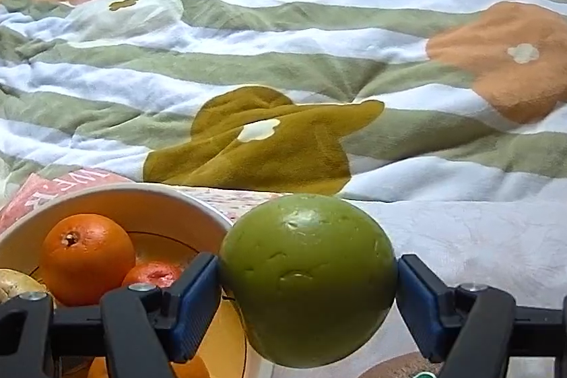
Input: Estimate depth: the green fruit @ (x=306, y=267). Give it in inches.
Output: The depth is 4.7 in.
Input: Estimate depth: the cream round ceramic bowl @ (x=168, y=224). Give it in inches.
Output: The depth is 11.5 in.
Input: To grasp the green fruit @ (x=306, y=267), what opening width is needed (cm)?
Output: Probably around 4.4 cm.
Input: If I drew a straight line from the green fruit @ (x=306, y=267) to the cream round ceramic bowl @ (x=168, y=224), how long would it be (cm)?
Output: Roughly 19.2 cm in a straight line.
